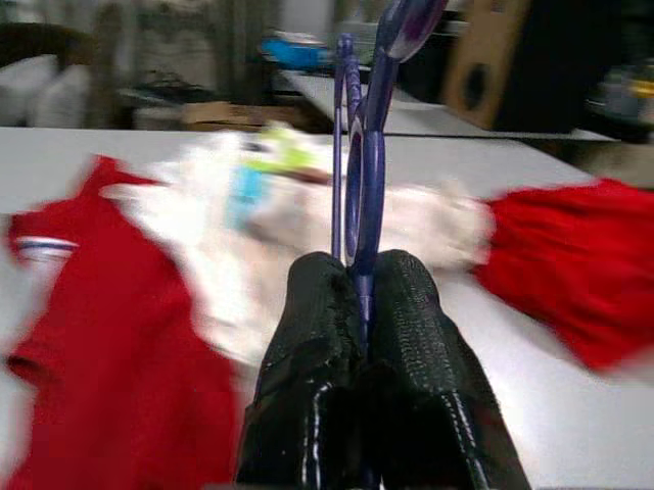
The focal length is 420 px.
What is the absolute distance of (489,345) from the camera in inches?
13.56

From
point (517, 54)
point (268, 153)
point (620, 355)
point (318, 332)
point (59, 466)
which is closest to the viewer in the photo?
point (318, 332)

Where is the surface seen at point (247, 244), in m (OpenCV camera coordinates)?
(-0.064, 0.002, 0.356)

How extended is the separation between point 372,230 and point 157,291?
0.810 feet

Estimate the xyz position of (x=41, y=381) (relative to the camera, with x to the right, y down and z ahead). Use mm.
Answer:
(-160, 79, 241)

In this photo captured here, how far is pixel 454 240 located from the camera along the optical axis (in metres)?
0.413

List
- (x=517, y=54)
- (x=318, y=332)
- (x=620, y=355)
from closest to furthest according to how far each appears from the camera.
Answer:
1. (x=318, y=332)
2. (x=620, y=355)
3. (x=517, y=54)

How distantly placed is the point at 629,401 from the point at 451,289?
0.160 m

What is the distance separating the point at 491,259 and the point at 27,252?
1.360ft

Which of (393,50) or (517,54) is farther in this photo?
(517,54)

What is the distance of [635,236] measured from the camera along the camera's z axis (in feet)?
1.250

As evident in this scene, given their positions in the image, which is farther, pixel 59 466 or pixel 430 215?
pixel 430 215

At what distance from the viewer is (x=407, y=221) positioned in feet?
1.264

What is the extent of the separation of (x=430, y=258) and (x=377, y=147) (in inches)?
12.57

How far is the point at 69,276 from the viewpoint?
0.305 m

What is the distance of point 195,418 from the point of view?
230 millimetres

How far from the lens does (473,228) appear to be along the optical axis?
426mm

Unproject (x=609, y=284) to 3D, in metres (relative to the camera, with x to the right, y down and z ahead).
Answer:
(0.237, 0.035, 0.346)

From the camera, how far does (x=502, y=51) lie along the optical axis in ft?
2.916

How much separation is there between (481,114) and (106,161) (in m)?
0.835

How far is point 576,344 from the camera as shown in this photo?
34.1 centimetres

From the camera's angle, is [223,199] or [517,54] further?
[517,54]

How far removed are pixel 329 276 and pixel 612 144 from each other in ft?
3.950
